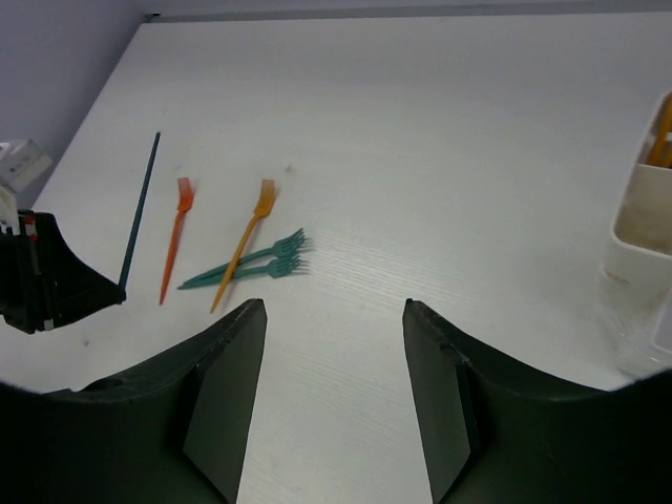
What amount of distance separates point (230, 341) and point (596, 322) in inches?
13.77

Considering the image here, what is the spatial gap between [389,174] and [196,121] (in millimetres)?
337

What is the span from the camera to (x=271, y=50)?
0.633 m

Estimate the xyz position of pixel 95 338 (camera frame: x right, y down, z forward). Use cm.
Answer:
(-31.6, 11.7, 54.5)

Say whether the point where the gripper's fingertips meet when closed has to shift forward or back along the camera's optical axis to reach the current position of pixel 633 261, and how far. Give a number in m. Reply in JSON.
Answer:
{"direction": "forward", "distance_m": 0.088}

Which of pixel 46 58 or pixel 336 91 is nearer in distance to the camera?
pixel 336 91

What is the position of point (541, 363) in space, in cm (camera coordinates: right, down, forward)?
(17.8, 9.6, 34.9)

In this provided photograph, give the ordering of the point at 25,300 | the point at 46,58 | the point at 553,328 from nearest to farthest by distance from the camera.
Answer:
the point at 25,300, the point at 553,328, the point at 46,58

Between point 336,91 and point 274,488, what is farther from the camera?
point 336,91

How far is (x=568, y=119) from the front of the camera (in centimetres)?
42.0

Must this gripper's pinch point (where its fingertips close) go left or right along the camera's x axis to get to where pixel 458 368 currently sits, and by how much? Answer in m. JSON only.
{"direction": "right", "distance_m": 0.025}

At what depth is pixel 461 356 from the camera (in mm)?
89

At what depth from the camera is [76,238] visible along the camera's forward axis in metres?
0.635

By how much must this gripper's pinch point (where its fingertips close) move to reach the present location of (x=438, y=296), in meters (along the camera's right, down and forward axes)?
(0.103, 0.024, 0.253)

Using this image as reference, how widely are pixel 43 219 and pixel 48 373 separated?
1.101 feet

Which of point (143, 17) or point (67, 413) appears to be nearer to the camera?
point (67, 413)

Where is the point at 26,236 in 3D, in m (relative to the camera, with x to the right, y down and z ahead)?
(-0.235, -0.011, 0.315)

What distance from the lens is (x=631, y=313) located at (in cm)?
28.7

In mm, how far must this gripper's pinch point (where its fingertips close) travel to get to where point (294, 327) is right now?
306

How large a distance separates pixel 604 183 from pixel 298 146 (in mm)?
345

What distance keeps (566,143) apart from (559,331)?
0.626 ft

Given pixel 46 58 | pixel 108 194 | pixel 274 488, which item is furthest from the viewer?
pixel 46 58

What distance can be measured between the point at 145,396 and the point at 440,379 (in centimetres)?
6.3

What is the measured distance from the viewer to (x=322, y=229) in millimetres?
479

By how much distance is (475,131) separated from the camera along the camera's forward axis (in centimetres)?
45.5

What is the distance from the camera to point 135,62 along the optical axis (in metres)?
0.765

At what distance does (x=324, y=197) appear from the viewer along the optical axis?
49.5 cm
